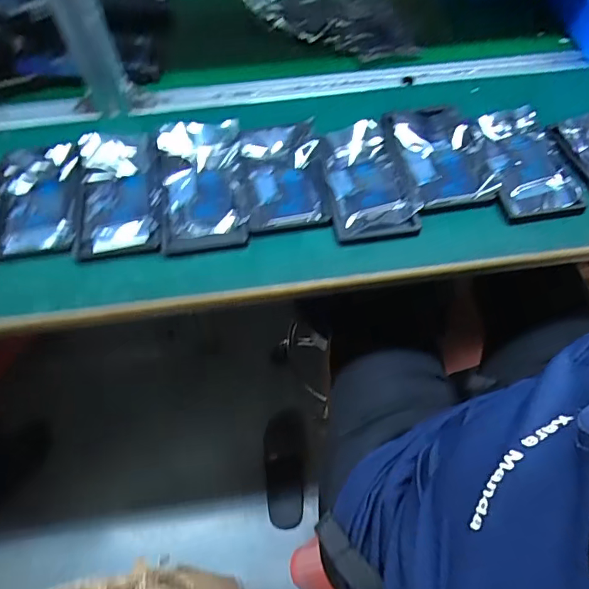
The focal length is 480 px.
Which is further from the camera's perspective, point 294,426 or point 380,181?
point 294,426

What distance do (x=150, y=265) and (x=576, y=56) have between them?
25.49 inches

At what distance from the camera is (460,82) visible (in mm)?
656

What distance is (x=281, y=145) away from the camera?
0.591m

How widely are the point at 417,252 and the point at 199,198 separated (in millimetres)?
252

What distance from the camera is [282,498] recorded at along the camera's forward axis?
1.048m

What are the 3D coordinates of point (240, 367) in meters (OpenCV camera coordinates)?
(-0.134, 0.181, 1.197)

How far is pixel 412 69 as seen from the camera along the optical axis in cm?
67.4

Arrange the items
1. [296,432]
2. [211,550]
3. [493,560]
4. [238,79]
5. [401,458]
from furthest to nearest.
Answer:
1. [296,432]
2. [211,550]
3. [238,79]
4. [401,458]
5. [493,560]

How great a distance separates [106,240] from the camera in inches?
20.95

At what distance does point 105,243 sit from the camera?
0.532 meters

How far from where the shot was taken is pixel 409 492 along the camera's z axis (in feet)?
1.432

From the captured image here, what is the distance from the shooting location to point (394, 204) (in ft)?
1.775

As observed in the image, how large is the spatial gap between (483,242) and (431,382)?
0.181 m

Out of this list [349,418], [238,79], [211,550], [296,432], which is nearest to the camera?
[349,418]

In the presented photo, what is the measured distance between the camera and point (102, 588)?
40.9cm

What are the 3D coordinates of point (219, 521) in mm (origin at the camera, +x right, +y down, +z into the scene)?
(-163, 492, 1042)

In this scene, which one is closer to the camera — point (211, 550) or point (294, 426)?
point (211, 550)

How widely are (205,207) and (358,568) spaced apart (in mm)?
394

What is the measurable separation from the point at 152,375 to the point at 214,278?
721 mm

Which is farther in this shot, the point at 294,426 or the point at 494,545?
the point at 294,426

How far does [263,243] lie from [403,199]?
166mm

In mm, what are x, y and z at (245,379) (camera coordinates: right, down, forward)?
(-124, 214, 1211)
